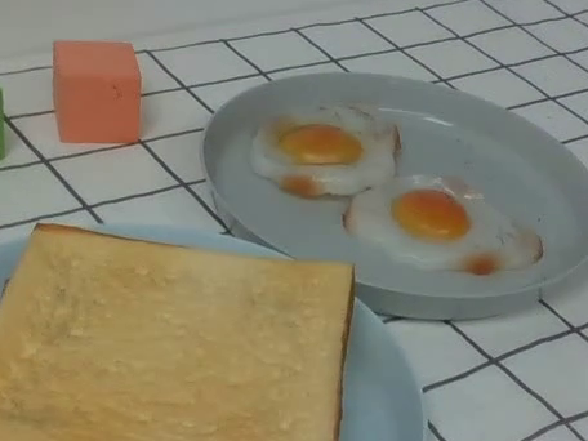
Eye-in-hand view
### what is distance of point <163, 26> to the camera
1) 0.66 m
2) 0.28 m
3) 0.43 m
1

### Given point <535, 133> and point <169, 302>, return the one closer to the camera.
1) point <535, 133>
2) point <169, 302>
2

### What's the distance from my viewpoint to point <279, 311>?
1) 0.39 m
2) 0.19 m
1

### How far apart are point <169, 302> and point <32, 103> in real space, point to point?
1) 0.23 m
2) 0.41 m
1

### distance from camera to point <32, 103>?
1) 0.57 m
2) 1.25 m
1

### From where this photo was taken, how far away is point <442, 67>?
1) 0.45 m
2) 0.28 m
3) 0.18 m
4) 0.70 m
4

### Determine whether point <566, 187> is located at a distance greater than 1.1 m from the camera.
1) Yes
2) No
2

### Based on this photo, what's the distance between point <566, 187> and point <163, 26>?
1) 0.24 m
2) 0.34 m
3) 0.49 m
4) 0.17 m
1

